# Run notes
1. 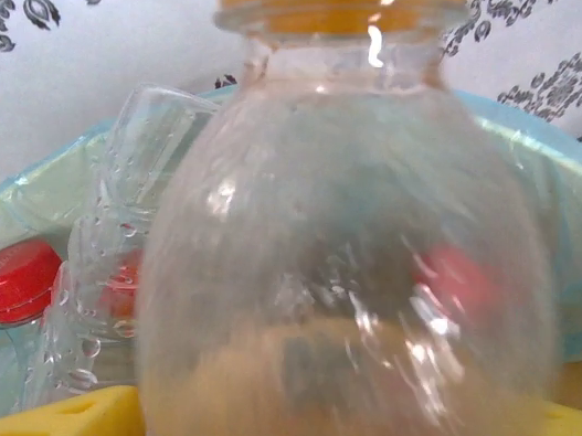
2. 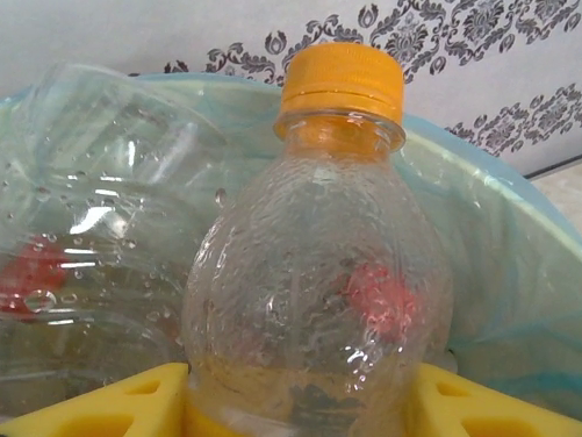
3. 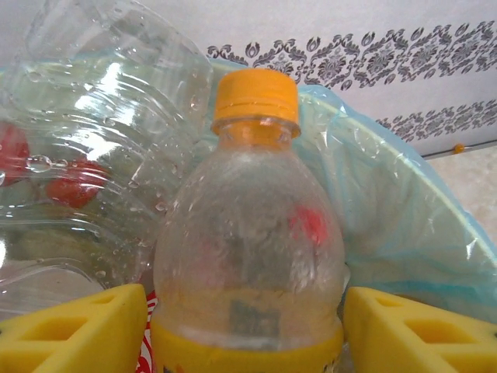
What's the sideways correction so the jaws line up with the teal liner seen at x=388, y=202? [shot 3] Right by 0.064 m.
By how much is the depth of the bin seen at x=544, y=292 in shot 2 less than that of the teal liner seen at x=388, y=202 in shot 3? 0.030 m.
